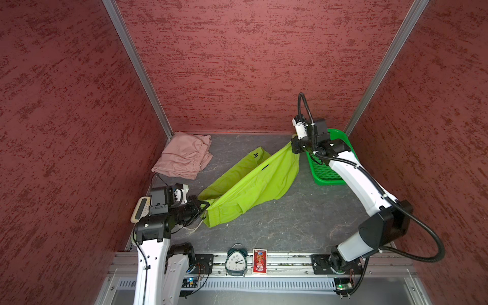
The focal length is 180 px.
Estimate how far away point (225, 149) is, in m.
1.148
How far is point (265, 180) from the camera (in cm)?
82.3
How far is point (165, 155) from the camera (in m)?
1.084
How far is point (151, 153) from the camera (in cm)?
105.8
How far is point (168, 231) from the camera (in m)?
0.491
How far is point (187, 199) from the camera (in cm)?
63.7
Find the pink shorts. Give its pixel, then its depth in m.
(186, 154), 1.086 m
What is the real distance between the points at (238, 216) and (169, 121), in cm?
76.1
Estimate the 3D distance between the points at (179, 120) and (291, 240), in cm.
95.0
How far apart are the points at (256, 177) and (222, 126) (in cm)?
56.1
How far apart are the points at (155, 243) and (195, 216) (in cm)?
17.7
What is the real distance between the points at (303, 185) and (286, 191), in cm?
12.1
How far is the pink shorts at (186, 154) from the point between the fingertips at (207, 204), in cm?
46.2
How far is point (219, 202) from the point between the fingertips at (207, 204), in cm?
5.3
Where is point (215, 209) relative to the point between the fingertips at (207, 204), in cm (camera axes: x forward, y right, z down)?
6.6, 1.9, 4.0
